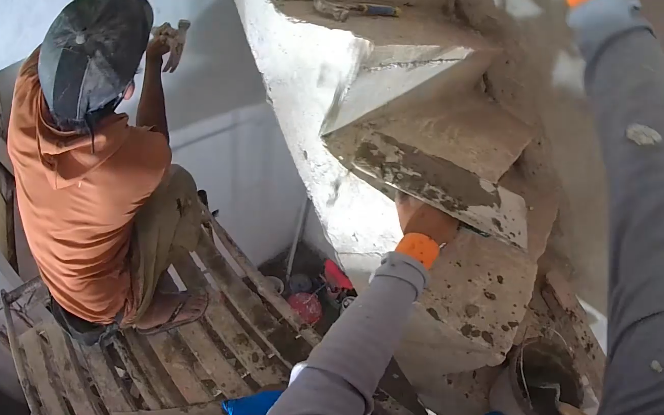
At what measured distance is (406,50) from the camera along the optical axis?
0.478m

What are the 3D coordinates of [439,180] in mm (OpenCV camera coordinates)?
(157, -39, 442)

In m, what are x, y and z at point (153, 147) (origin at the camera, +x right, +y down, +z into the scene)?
(-0.332, -0.100, 0.500)

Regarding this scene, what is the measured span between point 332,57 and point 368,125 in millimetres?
213

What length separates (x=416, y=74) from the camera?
584mm

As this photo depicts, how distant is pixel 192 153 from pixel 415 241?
1.737 m

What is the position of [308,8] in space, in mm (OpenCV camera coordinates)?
(-61, -401, 544)

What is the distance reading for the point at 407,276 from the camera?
0.400 metres

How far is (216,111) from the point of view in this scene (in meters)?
1.620

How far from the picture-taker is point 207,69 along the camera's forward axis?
4.621ft

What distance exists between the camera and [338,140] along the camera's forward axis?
57.3 centimetres

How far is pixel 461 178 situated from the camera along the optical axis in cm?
45.8

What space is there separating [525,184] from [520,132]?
0.693 feet

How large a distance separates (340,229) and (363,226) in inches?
2.47

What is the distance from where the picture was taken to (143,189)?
20.24 inches

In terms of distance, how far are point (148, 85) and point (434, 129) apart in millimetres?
764

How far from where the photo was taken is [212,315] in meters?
0.864
